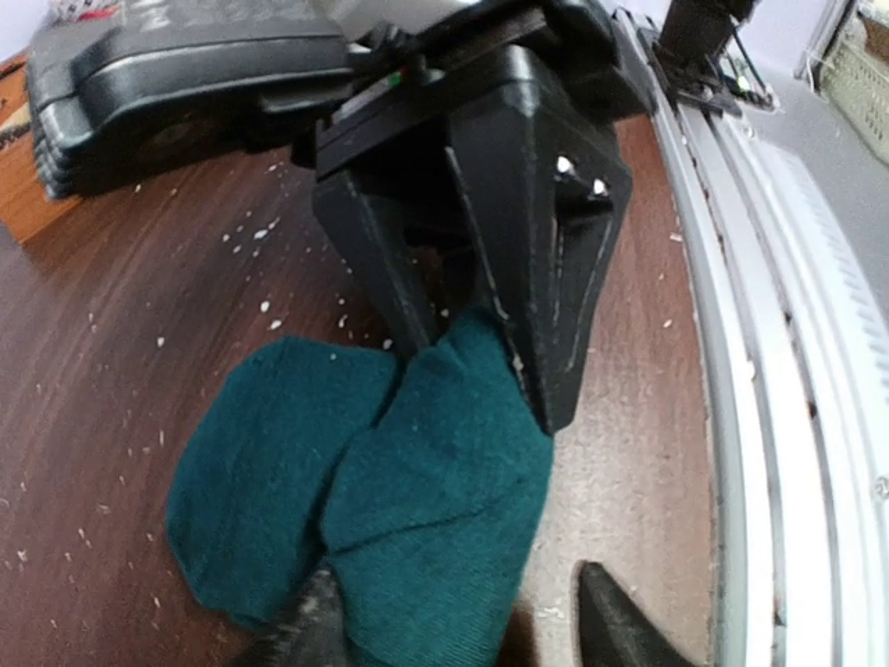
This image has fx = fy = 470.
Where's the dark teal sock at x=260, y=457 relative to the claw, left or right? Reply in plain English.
With respect to the fingers, the dark teal sock at x=260, y=457 is located on the left.
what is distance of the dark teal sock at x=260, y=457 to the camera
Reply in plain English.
From the lens, the dark teal sock at x=260, y=457 is about 11.4 cm away.
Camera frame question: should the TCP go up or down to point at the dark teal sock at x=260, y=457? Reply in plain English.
For the fingers to point right at the dark teal sock at x=260, y=457, the wrist-cam view says move up.
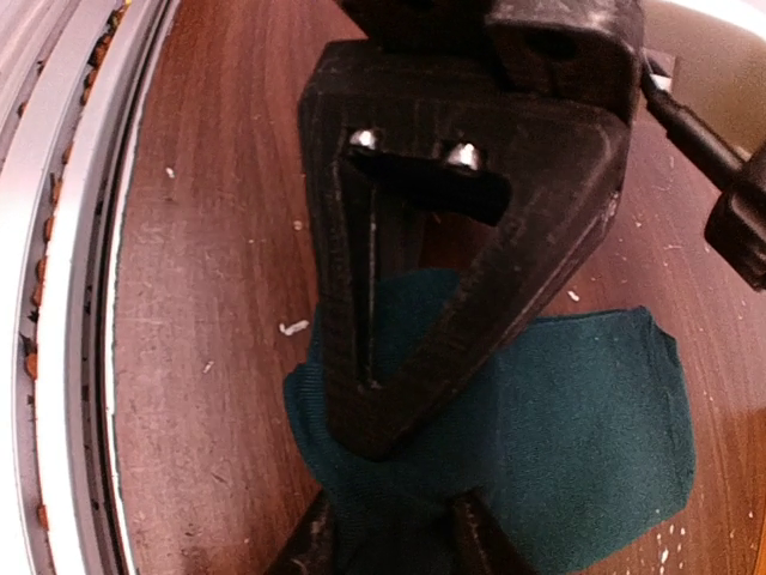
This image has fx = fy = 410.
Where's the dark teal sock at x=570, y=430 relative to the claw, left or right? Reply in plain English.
With respect to the fingers, the dark teal sock at x=570, y=430 is located on the right.
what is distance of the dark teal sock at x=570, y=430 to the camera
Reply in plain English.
From the lens, the dark teal sock at x=570, y=430 is about 12.0 cm away.
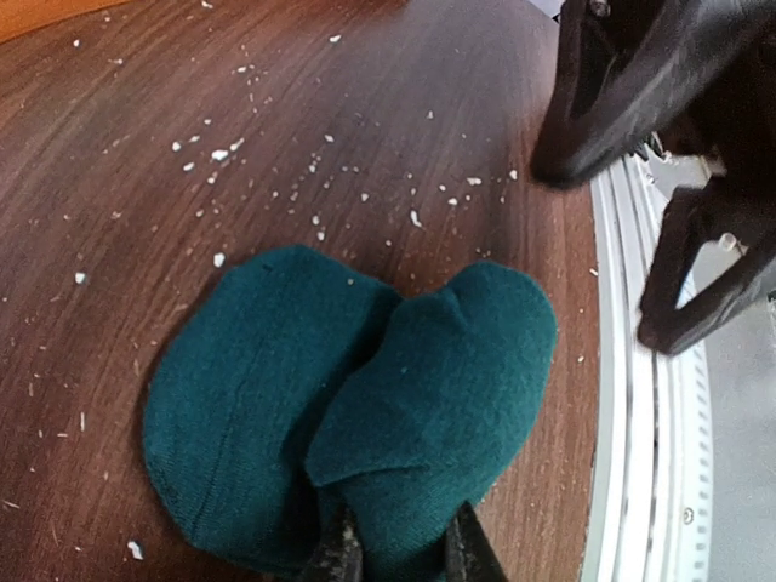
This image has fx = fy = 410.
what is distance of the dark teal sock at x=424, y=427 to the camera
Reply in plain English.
From the lens, the dark teal sock at x=424, y=427 is about 7.7 cm away.
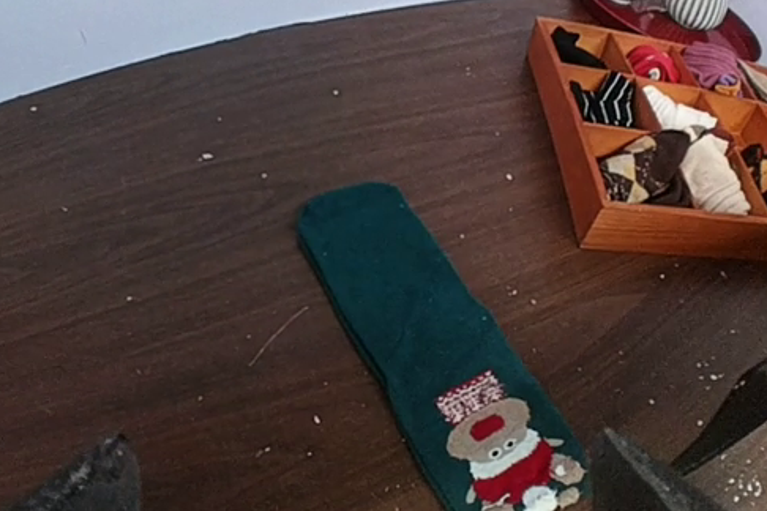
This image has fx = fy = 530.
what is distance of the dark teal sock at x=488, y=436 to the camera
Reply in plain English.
From the lens, the dark teal sock at x=488, y=436 is about 28.0 cm away.
